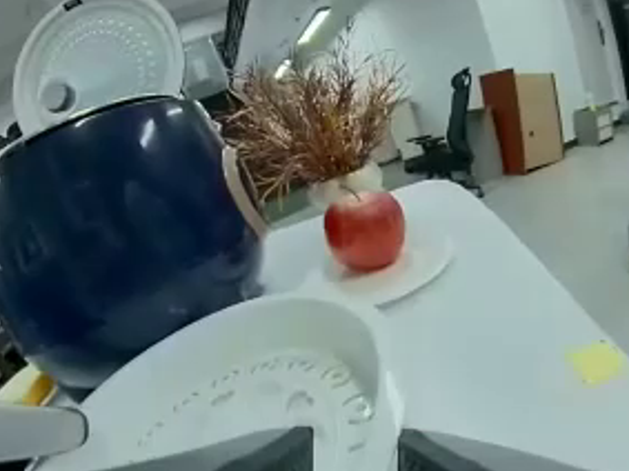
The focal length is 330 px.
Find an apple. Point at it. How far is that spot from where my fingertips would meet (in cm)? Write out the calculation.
Where the fingertips would meet: at (337, 428), depth ≈ 10.7 cm
Apple: at (367, 221), depth ≈ 29.2 cm
Forward = object depth - fingertip depth = 29.2 - 10.7 = 18.5 cm
Right of the fingertips ≈ 1.5 cm
Down from the fingertips ≈ -9.6 cm
Straight-line distance = √(forward² + right² + down²) = √(18.5² + 1.5² + (-9.6)²) = 20.9 cm
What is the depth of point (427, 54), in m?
3.215
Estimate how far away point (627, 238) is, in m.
1.443
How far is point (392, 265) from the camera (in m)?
0.313
